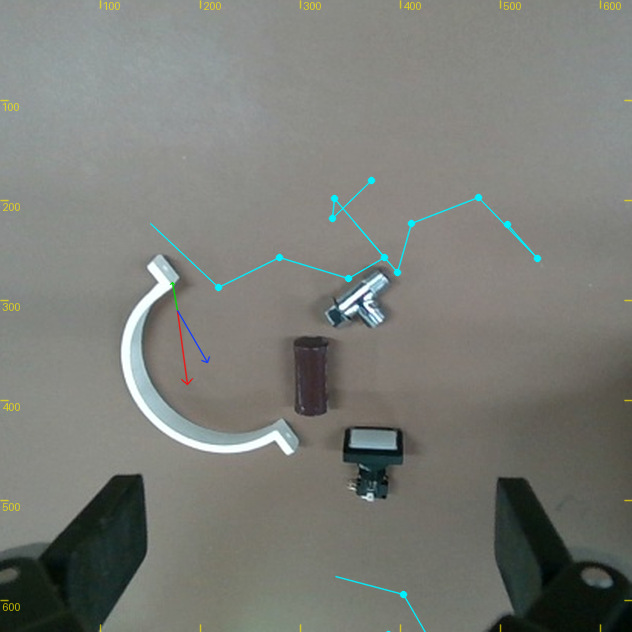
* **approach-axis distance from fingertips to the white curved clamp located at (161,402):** 14 in
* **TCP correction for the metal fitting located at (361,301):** 0 in right, then 1 in up
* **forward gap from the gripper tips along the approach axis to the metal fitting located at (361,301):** 12 in
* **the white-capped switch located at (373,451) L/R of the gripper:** right
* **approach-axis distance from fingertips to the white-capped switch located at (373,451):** 13 in
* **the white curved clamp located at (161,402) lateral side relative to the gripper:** left
